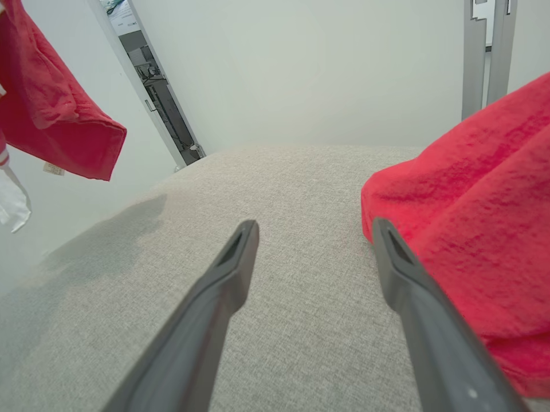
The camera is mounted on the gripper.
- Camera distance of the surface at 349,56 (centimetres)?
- Roughly 62.5 cm.
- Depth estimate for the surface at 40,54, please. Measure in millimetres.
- The camera is 298 mm from the surface at 40,54.
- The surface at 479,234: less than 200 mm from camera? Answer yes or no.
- Yes
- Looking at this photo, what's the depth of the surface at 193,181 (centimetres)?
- Depth: 46.6 cm.
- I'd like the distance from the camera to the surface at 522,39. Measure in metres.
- Close to 0.420 m.
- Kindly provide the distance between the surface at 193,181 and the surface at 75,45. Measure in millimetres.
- Best guess: 591 mm.
